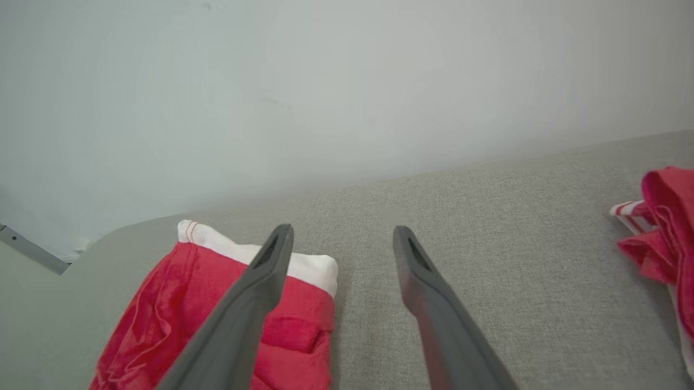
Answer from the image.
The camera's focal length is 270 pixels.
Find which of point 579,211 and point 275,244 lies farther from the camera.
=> Point 579,211
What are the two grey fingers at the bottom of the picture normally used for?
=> Gripping and picking things up
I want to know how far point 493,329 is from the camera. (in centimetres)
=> Approx. 17.3 cm
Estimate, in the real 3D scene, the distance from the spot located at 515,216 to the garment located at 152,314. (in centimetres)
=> Approx. 30.5 cm
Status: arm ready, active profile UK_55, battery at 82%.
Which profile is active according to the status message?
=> UK_55
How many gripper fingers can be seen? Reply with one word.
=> Two
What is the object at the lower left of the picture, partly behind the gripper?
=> It is a piece of red fabric with a white band along its top edge.
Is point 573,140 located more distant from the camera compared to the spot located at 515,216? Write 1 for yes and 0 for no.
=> 1
